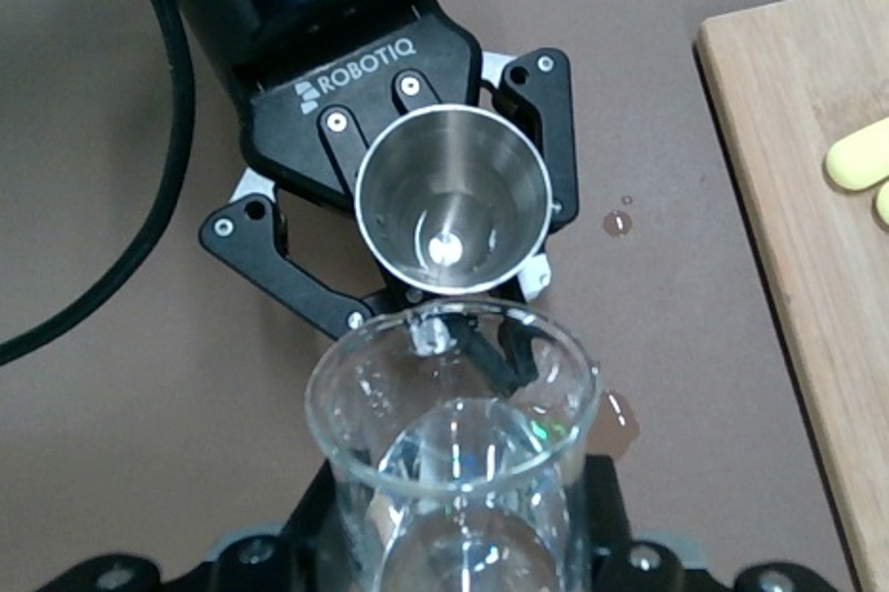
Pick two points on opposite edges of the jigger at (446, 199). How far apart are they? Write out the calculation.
Real span ≈ 4.5 cm
Endpoints: (356, 199), (551, 199)
Span in pixels = 551 - 356 = 195 px
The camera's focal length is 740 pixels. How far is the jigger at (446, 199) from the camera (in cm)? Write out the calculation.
Distance from the camera = focal length × real span / span in pixels = 740 × 4.5 / 195 = 17.1 cm
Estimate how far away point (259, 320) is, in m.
0.317
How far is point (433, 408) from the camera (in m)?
0.153
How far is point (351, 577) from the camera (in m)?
0.145
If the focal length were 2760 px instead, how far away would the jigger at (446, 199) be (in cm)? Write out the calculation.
Distance from the camera = focal length × real span / span in pixels = 2760 × 4.5 / 195 = 63.7 cm
